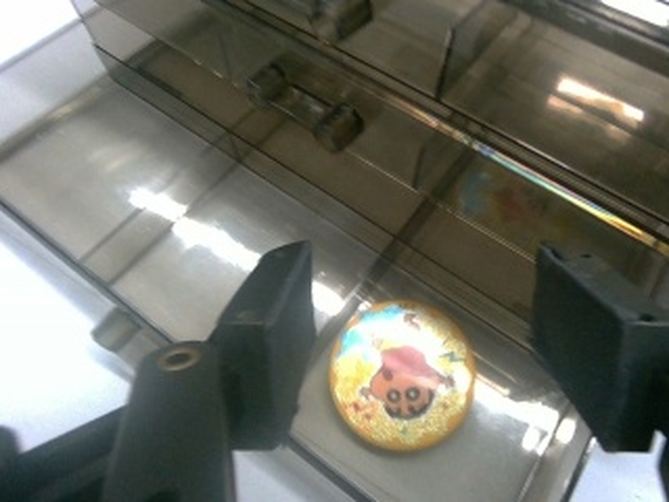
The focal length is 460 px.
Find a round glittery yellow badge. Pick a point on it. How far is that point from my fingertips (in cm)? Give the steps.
Where the fingertips would meet: pixel (419, 277), depth: about 11.2 cm
Round glittery yellow badge: pixel (402, 364), depth: about 14.1 cm
Ahead = object depth - fingertip depth = 14.1 - 11.2 = 2.9 cm
Right of the fingertips: about -0.3 cm
Down from the fingertips: about 2.9 cm
Straight-line distance = sqrt(ahead^2 + right^2 + down^2) = sqrt(2.9^2 + (-0.3)^2 + 2.9^2) = 4.1 cm
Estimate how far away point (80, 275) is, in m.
0.15
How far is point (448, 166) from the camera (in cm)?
12.2
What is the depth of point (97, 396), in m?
0.14
